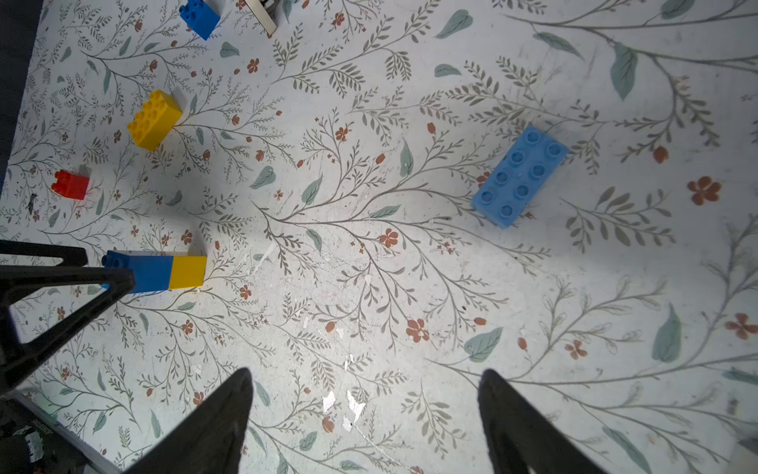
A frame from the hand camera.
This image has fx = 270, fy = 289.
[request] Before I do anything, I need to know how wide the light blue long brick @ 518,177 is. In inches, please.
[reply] I'd say 1.3 in.
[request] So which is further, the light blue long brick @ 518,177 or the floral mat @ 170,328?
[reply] I'd go with the floral mat.
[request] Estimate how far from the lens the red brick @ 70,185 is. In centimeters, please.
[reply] The camera is 36.4 cm from the red brick @ 70,185.
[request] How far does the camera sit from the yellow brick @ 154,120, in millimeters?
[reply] Estimated at 318 mm.
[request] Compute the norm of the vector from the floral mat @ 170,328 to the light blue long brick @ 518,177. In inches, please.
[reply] Roughly 15.1 in in a straight line.
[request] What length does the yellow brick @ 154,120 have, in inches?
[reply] Best guess, 2.7 in.
